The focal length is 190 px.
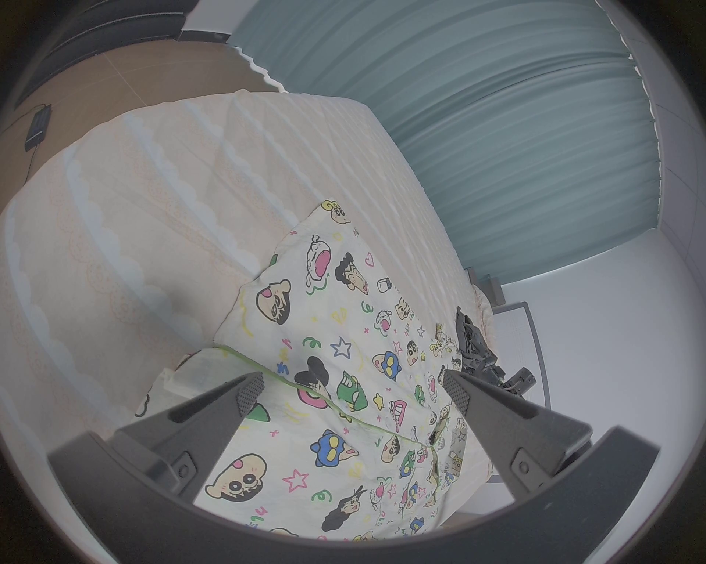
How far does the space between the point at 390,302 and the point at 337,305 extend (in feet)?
0.43

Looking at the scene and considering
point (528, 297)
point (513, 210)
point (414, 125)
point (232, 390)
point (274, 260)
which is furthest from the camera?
point (528, 297)

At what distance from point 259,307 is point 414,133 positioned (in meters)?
1.43

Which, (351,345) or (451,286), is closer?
(351,345)

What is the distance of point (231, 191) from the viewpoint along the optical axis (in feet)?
0.52

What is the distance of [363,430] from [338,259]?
207mm

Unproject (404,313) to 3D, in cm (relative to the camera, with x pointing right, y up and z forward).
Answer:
(9.8, -5.8, 34.8)

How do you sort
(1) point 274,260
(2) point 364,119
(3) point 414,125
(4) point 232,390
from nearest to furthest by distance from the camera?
(4) point 232,390
(1) point 274,260
(2) point 364,119
(3) point 414,125

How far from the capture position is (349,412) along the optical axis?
0.18 m

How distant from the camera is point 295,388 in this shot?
14.9cm

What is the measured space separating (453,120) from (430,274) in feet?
3.71

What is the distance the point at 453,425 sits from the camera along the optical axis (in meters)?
0.37

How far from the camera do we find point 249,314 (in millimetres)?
130

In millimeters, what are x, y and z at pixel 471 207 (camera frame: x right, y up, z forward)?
(929, 581, 1278)

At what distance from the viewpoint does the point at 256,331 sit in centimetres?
12.6

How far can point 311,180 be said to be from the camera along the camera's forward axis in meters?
0.26

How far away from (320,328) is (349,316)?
4.5 centimetres

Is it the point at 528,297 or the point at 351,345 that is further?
the point at 528,297

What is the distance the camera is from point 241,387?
0.237 ft

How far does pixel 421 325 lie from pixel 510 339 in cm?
163.4

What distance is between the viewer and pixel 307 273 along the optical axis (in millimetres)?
192

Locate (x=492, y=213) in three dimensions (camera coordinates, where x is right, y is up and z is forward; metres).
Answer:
(1.109, 0.538, 1.248)

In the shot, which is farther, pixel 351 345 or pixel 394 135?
pixel 394 135
